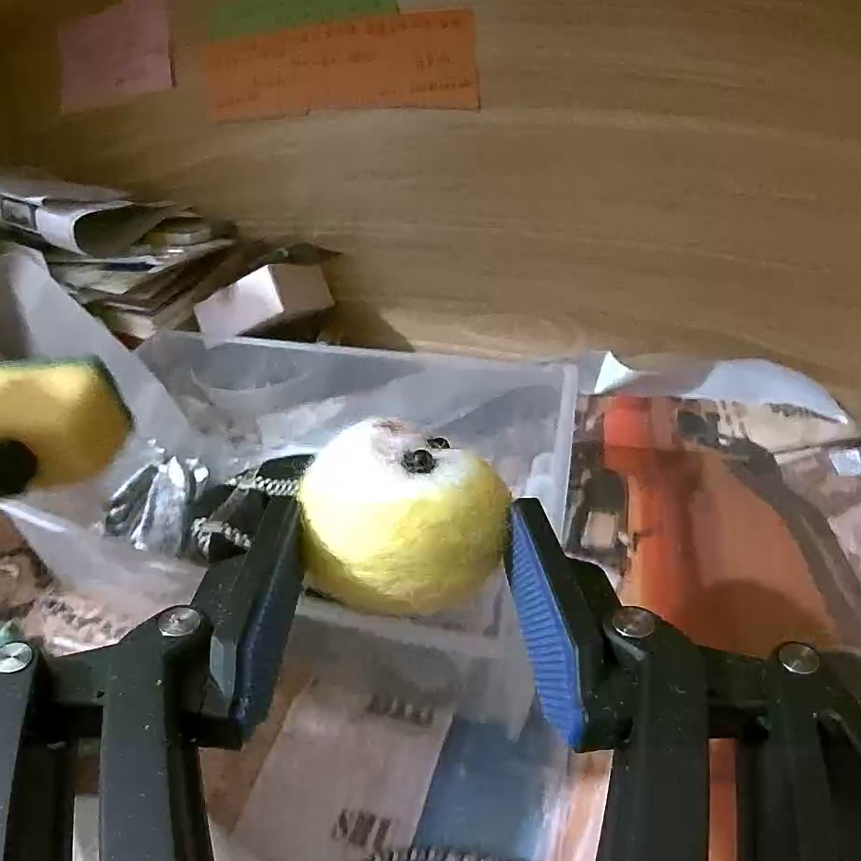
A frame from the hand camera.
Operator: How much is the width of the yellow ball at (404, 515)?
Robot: 1.6 in.
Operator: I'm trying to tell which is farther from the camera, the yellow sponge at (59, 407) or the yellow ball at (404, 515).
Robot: The yellow sponge.
